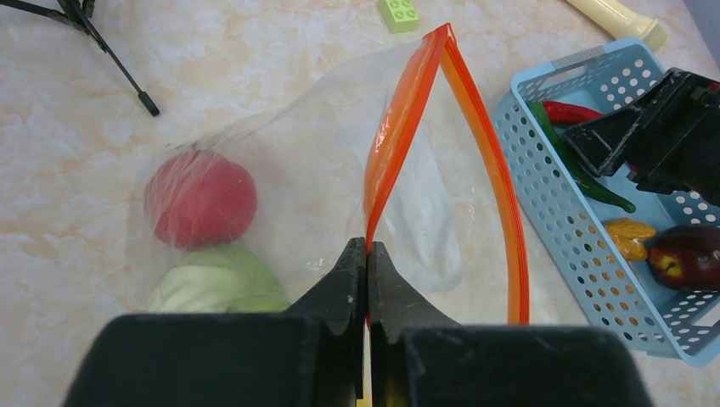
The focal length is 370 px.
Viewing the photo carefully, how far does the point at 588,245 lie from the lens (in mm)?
333

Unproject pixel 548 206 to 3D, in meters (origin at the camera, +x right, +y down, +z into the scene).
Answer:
(0.179, 0.003, 0.360)

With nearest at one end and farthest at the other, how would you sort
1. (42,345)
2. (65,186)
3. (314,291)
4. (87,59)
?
(314,291), (42,345), (65,186), (87,59)

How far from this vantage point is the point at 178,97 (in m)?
0.353

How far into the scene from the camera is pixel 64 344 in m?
0.270

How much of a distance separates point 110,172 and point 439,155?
316mm

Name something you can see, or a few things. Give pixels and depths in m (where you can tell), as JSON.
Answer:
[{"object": "zip-top bag", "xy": [323, 170], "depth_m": 0.365}, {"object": "zipper", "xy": [406, 119]}, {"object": "red tomato", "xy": [200, 199], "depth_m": 0.251}]

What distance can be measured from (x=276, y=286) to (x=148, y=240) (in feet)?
0.419

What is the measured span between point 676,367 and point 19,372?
59.2 cm

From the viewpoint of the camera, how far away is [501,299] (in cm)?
36.4

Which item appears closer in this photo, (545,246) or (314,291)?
(314,291)

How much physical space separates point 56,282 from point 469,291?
0.351 metres

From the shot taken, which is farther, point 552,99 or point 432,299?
point 552,99

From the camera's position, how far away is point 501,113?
1.203ft

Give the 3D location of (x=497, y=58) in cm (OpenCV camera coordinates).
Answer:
(17.1, -18.7, 47.2)

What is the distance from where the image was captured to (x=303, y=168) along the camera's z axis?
0.360m

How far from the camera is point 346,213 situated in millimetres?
356

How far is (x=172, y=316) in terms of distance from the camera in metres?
0.035
